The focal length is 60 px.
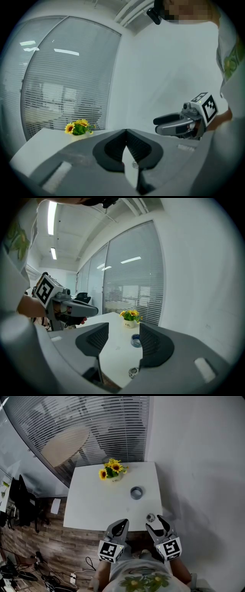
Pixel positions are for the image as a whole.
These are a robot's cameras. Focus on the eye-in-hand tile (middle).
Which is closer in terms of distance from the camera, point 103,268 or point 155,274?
point 155,274

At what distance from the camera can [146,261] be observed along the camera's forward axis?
635mm

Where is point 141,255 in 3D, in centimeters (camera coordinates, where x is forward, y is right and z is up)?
(67.1, 25.0, 52.4)

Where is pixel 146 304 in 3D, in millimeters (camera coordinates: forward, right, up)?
(657, 272, -116)

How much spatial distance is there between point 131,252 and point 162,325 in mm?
1061

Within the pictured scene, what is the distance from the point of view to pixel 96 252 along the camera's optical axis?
5.207 feet

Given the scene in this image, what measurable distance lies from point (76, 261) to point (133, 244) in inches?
187.55

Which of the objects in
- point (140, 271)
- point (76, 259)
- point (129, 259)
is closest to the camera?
point (140, 271)

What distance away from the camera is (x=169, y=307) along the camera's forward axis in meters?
0.459

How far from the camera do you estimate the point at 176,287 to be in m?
0.420

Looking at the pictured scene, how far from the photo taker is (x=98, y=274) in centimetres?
133.9

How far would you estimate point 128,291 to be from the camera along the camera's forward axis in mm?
818

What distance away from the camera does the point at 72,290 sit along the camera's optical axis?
11.278 feet

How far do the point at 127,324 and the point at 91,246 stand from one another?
3208 millimetres

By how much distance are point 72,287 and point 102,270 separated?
3.937 m

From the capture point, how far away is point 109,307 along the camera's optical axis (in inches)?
42.62

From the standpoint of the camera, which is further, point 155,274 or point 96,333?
point 155,274
